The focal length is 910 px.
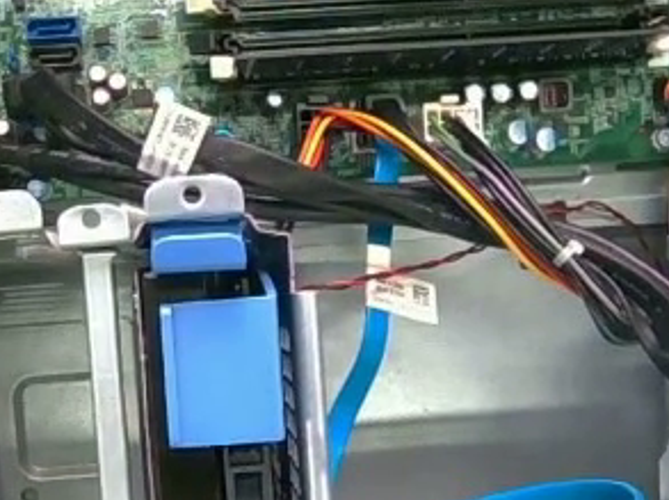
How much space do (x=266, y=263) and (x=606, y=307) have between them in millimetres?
122

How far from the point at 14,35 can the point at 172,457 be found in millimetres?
183

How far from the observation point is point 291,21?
0.977 feet

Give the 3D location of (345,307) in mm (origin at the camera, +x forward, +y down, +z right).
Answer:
(327, 21, 3)

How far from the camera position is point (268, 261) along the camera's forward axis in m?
0.175

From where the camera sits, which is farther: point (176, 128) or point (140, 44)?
point (140, 44)

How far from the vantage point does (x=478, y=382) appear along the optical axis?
0.334 metres

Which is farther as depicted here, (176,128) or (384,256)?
(384,256)

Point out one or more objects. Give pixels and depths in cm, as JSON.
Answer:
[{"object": "disk", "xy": [215, 455], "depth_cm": 16.4}, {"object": "drive cage", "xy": [46, 455], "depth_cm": 30.2}]

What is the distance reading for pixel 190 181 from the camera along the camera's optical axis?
16.0 cm

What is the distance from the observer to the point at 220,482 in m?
0.164

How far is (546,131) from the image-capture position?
1.027ft

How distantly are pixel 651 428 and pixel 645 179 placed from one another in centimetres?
9.0

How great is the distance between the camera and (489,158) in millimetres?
271

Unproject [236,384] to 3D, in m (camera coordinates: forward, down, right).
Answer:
(0.160, 0.024, -0.018)

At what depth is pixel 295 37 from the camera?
0.969 feet

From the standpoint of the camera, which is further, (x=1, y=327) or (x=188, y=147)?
(x=1, y=327)

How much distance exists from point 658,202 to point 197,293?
0.215 metres
